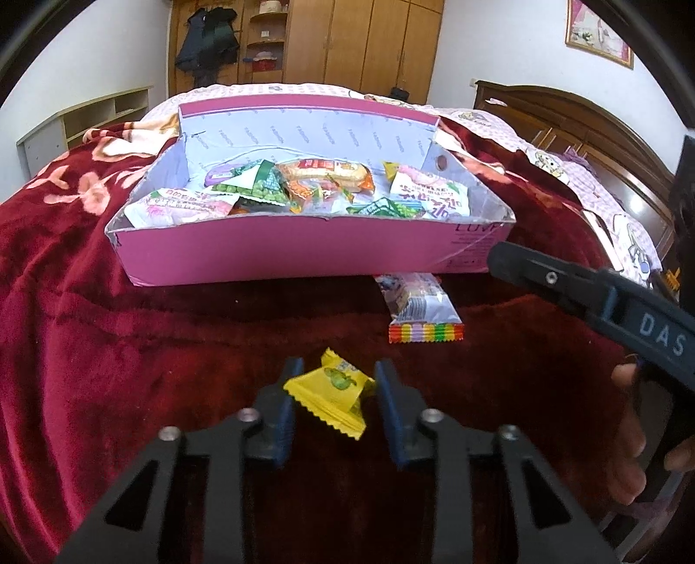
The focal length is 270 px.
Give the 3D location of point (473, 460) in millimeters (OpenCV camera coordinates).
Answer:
(42, 50, 61)

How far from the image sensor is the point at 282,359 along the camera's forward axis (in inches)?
5.20

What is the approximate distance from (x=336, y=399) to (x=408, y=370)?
5.6 centimetres

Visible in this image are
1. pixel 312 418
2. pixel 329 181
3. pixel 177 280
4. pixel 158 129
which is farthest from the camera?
pixel 158 129

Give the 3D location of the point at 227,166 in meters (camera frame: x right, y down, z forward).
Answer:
(-0.107, -0.128, 0.225)

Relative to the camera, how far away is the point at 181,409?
0.332 feet

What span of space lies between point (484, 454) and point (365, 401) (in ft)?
0.199

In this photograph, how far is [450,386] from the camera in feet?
0.413

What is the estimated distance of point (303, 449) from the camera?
9.9 centimetres

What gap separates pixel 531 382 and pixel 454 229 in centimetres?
10.9

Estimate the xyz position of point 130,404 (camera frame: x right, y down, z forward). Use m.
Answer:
(-0.102, 0.054, 0.095)

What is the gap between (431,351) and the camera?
140 mm

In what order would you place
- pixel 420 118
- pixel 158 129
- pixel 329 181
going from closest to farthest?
1. pixel 329 181
2. pixel 420 118
3. pixel 158 129

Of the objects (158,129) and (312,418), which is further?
(158,129)

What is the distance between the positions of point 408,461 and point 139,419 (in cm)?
11.9

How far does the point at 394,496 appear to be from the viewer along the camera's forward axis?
8.6 cm

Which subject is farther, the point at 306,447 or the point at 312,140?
the point at 312,140

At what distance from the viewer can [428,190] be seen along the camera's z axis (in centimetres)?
20.4

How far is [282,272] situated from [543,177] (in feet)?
2.597

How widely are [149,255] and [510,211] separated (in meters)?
0.248

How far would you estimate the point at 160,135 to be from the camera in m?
0.385

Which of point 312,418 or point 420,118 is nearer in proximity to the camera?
point 312,418

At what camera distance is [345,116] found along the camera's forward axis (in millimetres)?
224
